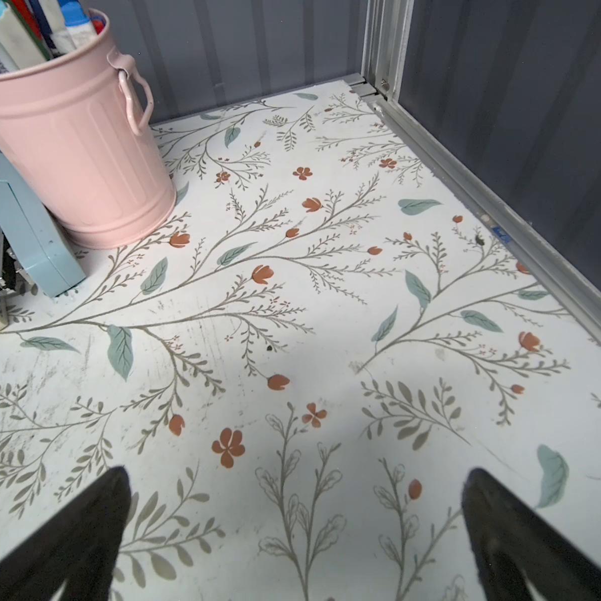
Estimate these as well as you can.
**Question:** Lateral offset direction of the pink pail at [78, 156] relative to the TCP: left or right?
**Answer:** Left.

**Question:** How far must the end effector move forward until its tips are level with the pink pail at [78, 156]?
**Answer:** 15.5 cm.

**Question:** What up/down adjustment of the end effector, in its own frame, centers it on the pink pail at [78, 156]?
**Answer:** Up by 6.6 cm.

